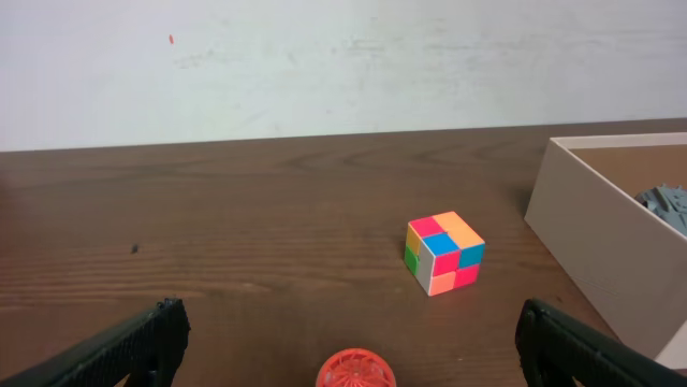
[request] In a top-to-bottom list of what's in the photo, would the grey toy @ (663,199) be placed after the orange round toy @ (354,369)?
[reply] no
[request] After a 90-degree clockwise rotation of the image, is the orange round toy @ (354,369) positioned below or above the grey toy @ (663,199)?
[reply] above
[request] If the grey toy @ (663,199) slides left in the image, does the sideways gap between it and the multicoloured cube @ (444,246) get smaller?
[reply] yes
